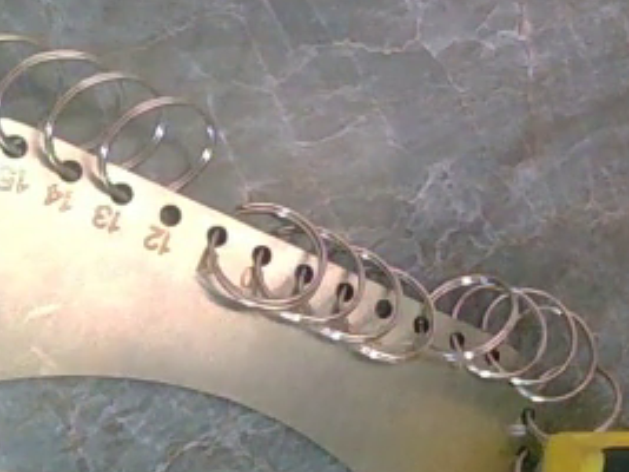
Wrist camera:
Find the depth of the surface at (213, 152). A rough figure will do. Approx. 19 cm.
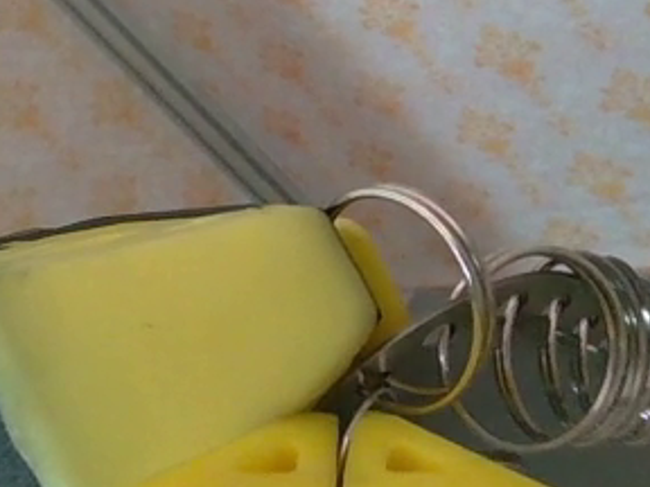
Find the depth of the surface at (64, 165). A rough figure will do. Approx. 80 cm.
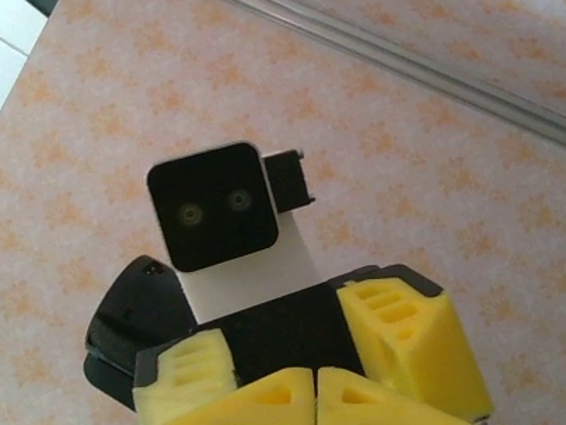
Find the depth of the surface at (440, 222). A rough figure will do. Approx. 76 cm.
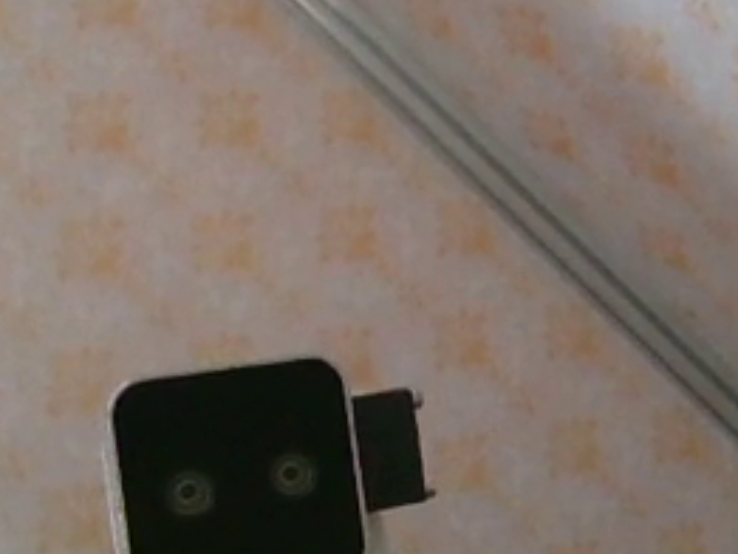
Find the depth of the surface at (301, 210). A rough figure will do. Approx. 84 cm.
